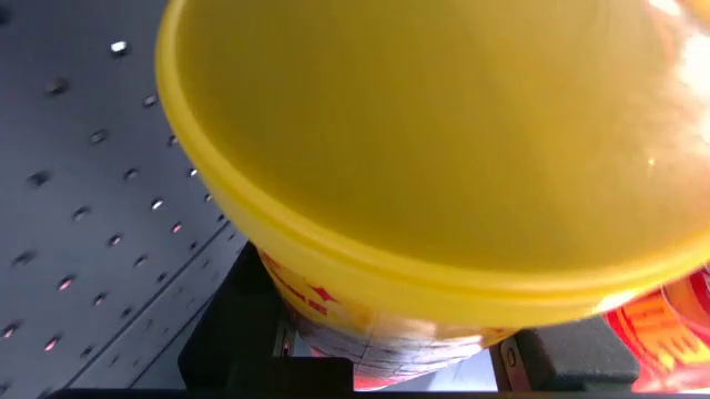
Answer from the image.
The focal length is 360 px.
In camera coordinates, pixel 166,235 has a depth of 20 cm.
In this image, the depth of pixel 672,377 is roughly 19 cm.
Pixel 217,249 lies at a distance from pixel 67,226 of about 11 cm.
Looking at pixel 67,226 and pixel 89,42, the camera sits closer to pixel 89,42.
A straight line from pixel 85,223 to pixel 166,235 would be 5 cm long.
